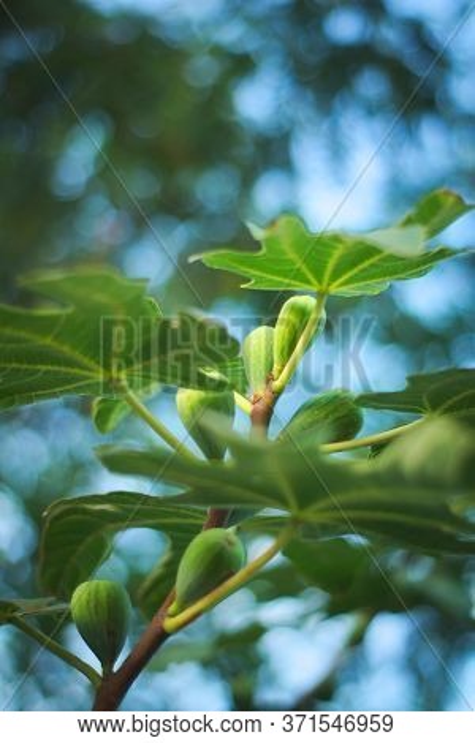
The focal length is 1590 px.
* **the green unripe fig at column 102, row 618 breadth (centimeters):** 2.4
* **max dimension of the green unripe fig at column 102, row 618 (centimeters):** 3.9
